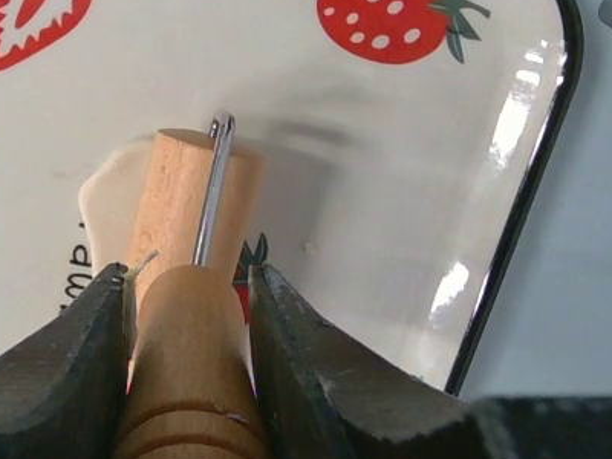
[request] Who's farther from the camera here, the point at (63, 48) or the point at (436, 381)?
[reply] point at (436, 381)
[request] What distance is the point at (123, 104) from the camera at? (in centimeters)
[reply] 24.3
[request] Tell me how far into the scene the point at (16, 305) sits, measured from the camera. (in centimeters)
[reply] 25.6
